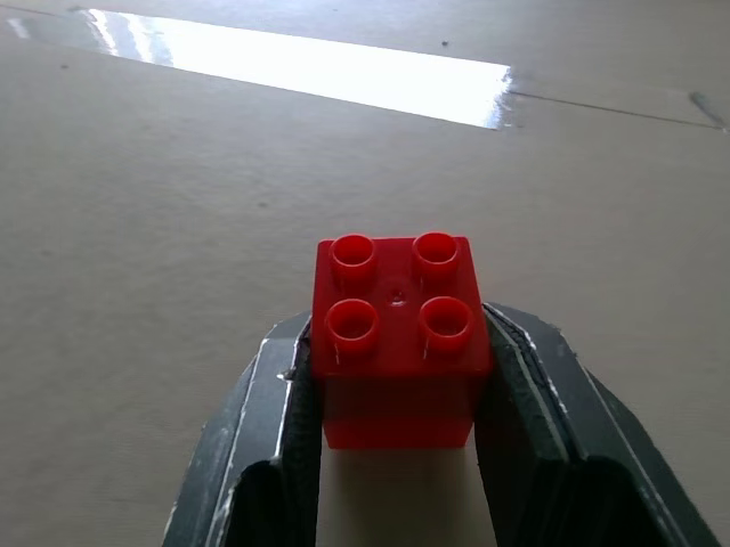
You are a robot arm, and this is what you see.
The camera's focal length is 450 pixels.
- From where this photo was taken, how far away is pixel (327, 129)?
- About 19.5 centimeters.
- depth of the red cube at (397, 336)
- About 7.6 centimeters.
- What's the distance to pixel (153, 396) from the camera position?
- About 11.2 centimeters.
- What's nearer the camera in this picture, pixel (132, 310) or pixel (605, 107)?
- Pixel (132, 310).
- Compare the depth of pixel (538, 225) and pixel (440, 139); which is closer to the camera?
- Pixel (538, 225).
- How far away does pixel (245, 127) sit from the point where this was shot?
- About 20.2 centimeters.
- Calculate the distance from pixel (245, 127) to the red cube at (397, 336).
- About 15.8 centimeters.
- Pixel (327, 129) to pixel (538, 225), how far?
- About 9.9 centimeters.
